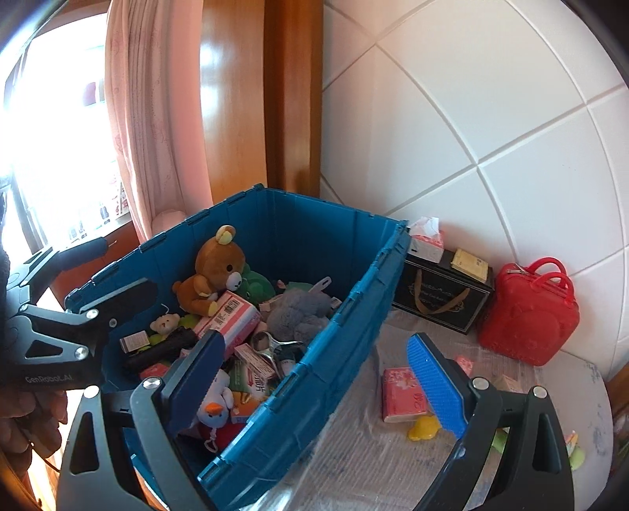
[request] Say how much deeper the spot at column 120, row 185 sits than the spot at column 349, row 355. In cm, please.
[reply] 90.1
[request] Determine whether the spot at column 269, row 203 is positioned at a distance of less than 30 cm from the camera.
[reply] nope
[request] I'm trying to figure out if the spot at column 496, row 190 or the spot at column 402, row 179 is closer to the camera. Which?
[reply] spot at column 496, row 190
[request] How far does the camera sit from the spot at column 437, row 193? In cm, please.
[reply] 57.0
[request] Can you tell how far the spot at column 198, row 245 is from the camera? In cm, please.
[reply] 48.7
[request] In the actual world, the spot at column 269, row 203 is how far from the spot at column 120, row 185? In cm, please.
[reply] 134.3
